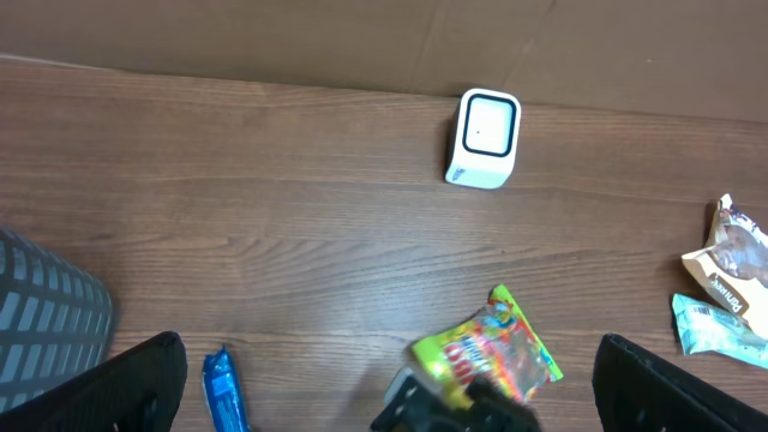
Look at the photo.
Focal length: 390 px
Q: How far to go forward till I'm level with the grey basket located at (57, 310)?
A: 19.1cm
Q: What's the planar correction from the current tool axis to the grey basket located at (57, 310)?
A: 28.4cm left / 14.6cm down
